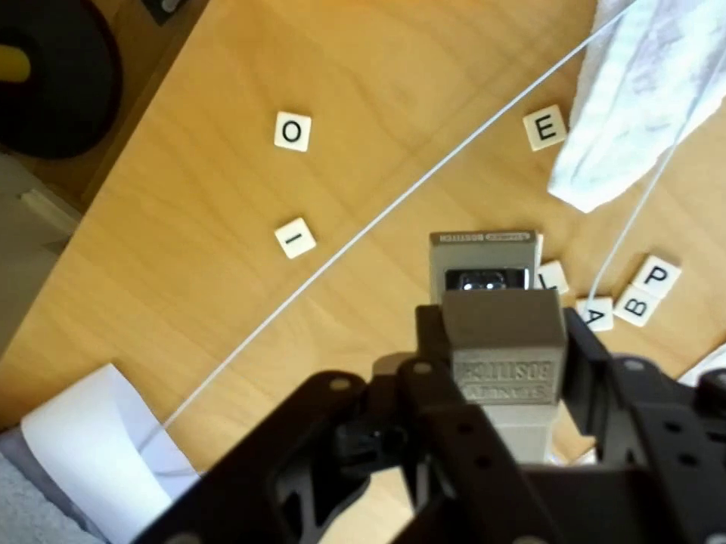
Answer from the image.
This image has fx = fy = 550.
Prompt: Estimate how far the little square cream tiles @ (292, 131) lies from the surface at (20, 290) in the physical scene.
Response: approx. 84.1cm

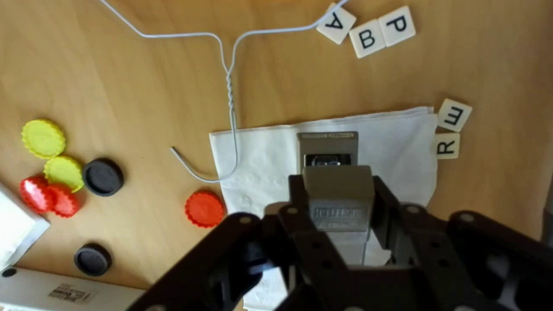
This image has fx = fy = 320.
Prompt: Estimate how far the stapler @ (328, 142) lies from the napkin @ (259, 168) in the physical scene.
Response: approx. 8.0cm

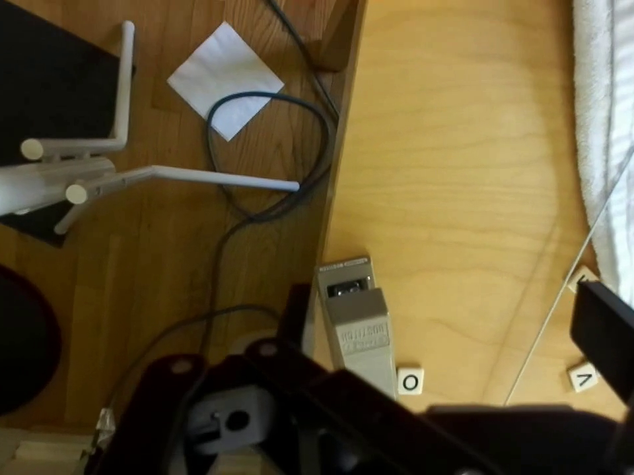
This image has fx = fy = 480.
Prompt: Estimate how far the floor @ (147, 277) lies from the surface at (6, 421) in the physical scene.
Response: approx. 45.7cm

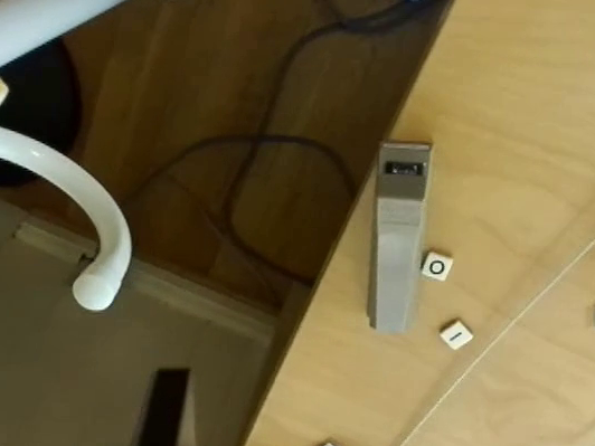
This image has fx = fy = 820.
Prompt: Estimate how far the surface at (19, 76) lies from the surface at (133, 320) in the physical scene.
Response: approx. 44.7cm

